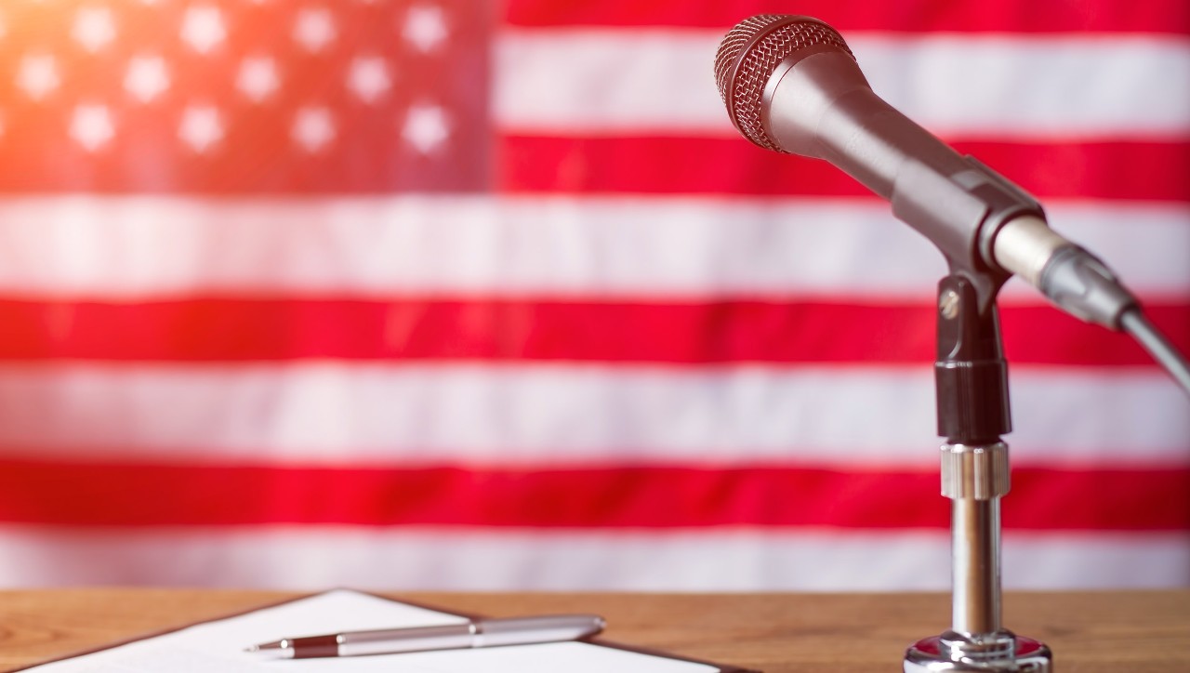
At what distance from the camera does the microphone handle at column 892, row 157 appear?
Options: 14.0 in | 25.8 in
25.8 in
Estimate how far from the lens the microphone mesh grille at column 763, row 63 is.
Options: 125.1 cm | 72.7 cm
72.7 cm
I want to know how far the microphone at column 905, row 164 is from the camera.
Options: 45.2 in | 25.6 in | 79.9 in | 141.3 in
25.6 in
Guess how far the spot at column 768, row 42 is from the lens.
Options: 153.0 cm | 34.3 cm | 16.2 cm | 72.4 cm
72.4 cm
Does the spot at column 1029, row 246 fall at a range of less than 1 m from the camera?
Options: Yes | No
Yes
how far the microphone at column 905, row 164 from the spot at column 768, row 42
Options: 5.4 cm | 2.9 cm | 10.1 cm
10.1 cm
